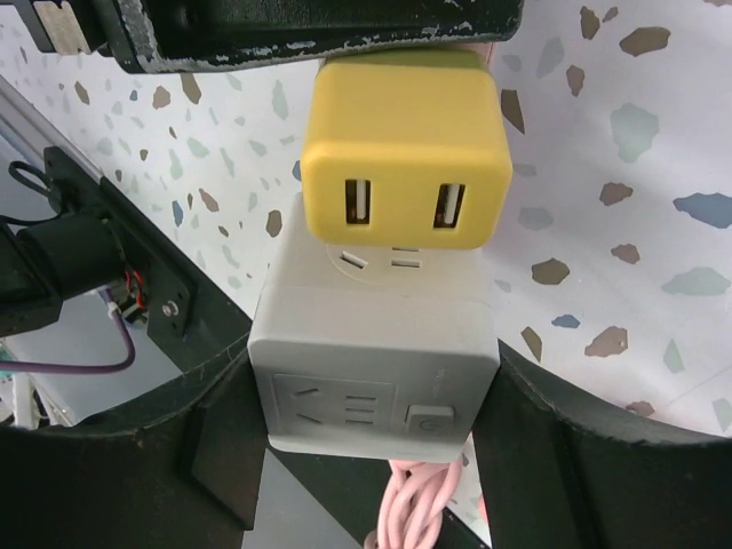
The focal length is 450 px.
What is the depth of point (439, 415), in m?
0.116
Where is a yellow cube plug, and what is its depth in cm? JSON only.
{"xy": [405, 165], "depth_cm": 8.1}
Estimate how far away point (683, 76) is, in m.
0.144
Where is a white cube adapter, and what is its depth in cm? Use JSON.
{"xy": [374, 343], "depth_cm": 10.1}
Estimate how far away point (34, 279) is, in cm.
30.7
